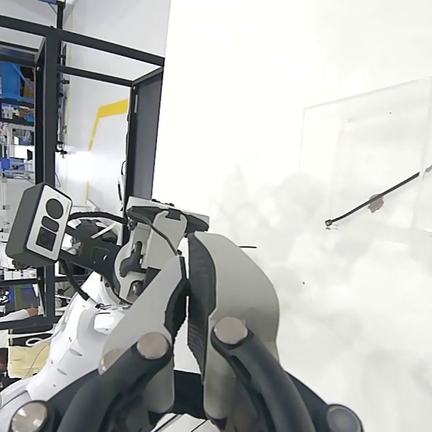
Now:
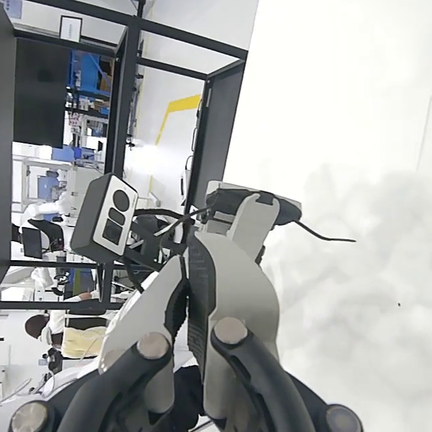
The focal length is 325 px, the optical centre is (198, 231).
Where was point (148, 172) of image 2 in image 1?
[84, 179]
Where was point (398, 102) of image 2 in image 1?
[289, 111]
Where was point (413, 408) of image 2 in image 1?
[321, 369]
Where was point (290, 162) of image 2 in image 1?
[209, 166]
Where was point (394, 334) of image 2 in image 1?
[302, 309]
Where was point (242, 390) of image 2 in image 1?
on the gripper
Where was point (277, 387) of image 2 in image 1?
on the gripper
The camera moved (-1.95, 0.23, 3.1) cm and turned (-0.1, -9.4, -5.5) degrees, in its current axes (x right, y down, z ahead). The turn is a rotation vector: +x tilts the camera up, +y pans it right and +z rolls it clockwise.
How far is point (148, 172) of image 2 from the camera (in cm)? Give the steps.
In image 1: (84, 179)
Lens distortion: small
Without the rotation = (84, 179) rotated by (0.1, 9.4, 5.5) degrees = (146, 173)
Parallax in x = 146 - 148 = -2 px, too small to triangulate
Depth by eye ≈ 386.2 cm
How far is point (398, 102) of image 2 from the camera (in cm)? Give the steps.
In image 1: (289, 111)
Lens distortion: too large to triangulate
Depth by eye ≈ 26.5 cm
